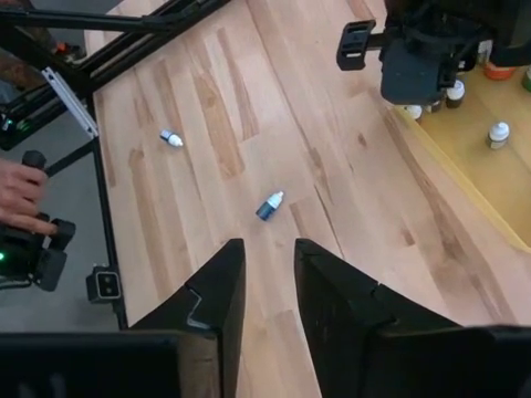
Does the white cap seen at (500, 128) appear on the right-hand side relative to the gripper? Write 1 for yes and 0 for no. 1
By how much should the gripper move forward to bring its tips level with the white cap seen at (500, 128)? roughly 0.296 m
